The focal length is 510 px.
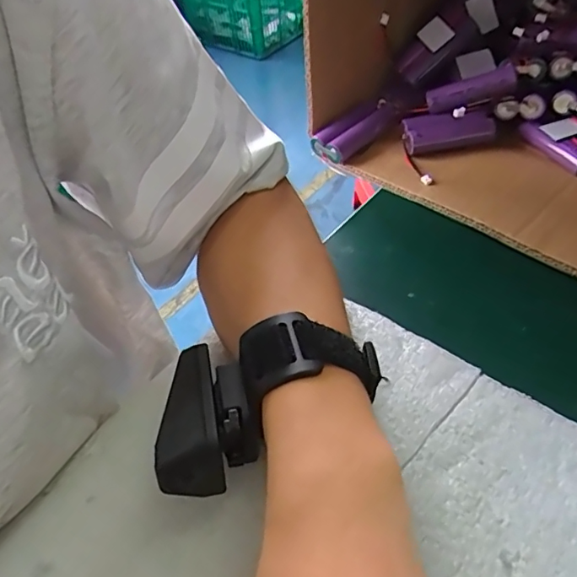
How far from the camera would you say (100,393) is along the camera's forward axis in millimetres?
264

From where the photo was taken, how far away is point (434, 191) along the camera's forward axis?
1.218 ft

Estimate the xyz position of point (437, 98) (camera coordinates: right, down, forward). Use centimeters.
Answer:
(11.8, -15.1, 40.4)

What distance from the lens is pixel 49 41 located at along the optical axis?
18.1 cm

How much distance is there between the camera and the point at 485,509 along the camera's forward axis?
22.3 cm

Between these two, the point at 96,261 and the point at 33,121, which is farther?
the point at 96,261

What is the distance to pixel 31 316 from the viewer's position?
20.9cm

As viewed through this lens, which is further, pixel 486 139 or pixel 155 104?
pixel 486 139

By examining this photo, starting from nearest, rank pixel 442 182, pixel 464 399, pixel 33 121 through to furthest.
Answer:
pixel 33 121, pixel 464 399, pixel 442 182

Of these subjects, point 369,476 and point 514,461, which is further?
point 514,461

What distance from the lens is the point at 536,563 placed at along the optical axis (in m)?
0.21

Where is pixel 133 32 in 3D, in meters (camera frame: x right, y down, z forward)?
(-0.067, -0.110, 0.219)

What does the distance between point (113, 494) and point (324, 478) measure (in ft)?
0.40

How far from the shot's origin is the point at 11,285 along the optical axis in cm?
19.7

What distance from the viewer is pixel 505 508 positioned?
222 millimetres

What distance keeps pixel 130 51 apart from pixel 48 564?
0.22 meters

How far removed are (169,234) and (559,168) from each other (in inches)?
11.57

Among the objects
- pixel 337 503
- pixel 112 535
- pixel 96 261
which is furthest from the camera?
pixel 96 261

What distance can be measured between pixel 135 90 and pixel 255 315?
0.12m

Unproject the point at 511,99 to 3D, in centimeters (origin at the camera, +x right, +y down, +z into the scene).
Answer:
(16.8, -14.2, 38.2)

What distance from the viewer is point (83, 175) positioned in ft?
0.76

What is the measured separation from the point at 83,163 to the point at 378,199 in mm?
232

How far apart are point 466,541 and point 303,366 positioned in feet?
0.34
